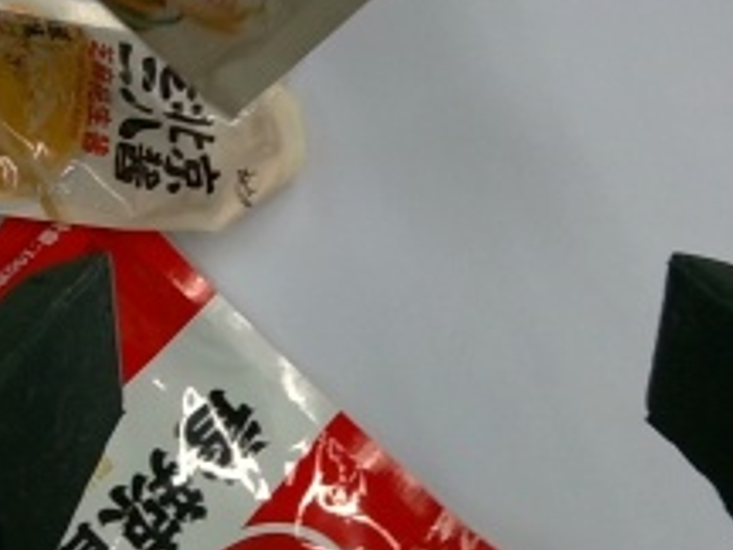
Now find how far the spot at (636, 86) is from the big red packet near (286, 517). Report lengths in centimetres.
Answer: about 25.4 cm
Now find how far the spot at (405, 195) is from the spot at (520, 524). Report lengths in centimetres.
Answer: about 12.9 cm
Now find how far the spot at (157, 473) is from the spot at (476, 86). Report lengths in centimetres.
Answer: about 20.3 cm
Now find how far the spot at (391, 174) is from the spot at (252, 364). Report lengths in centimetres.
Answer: about 9.5 cm
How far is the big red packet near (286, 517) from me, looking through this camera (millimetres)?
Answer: about 237 mm
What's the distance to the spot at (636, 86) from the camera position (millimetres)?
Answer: about 352 mm
